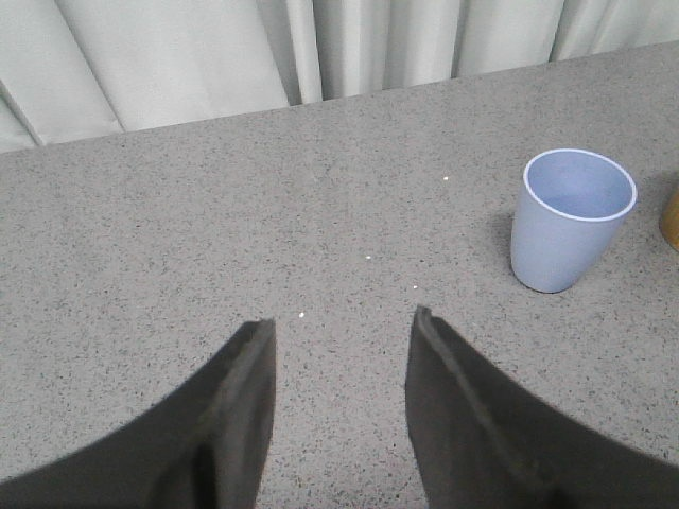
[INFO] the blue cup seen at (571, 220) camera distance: 0.361 meters
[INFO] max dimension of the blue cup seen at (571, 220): 0.118 meters
